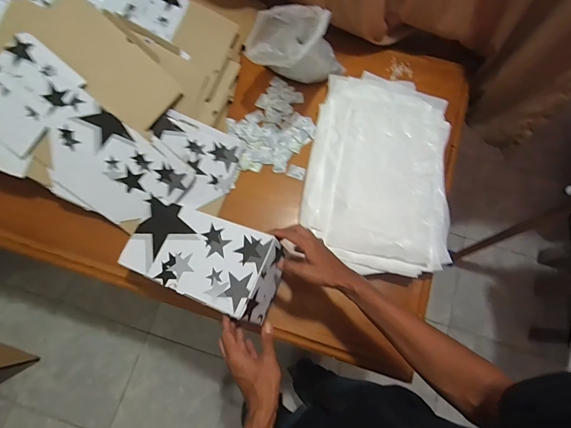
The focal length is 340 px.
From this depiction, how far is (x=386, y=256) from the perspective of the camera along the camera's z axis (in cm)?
69.4

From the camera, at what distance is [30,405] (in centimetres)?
130.8

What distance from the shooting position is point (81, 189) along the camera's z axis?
0.706 metres

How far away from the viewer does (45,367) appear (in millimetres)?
1346

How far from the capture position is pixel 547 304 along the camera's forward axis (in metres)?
1.354

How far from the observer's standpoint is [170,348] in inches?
53.13

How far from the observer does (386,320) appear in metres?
0.497

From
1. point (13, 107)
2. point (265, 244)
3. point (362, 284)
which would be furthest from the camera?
point (13, 107)

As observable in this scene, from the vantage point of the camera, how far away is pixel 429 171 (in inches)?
29.92

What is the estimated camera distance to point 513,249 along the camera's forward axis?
4.681ft

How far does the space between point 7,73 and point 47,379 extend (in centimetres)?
123.2

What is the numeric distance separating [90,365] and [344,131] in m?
1.330

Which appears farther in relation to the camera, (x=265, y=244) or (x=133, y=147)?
(x=133, y=147)

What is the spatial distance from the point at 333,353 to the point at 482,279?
1.054m

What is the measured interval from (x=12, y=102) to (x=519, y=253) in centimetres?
173.7

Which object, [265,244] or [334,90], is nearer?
[265,244]

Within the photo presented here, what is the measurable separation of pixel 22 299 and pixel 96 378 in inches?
18.81

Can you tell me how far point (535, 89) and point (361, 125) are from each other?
14.59 inches

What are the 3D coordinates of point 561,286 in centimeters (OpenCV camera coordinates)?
(111.7, 29.4, 136.9)

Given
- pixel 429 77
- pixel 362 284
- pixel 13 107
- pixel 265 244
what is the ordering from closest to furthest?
pixel 362 284, pixel 265 244, pixel 13 107, pixel 429 77

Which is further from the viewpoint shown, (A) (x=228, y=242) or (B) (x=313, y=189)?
(B) (x=313, y=189)

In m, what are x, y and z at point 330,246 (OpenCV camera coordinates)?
(0.091, 0.067, 0.690)

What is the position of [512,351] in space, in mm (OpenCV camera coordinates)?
(870, 528, 1297)
